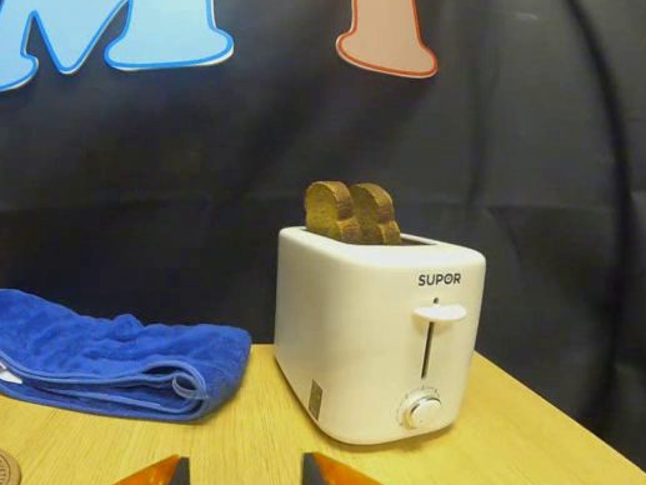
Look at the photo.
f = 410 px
Nearer to camera: the blue towel at pixel <104, 368>, or the toaster at pixel <379, 335>?
the toaster

please estimate depth for point <284, 56>
[cm] Roughly is fine. Write numbers in words.
forty-four centimetres

I need the actual distance from the toaster at pixel <379, 335> to the blue towel at pixel <104, 368>, not the on-screen one. [cm] Roughly is fine. Write numbers in words.
twenty-four centimetres

depth of point <449, 188> relative to point <20, 106>, how much more
[cm] Roughly is fine. Write numbers in words.
eighteen centimetres

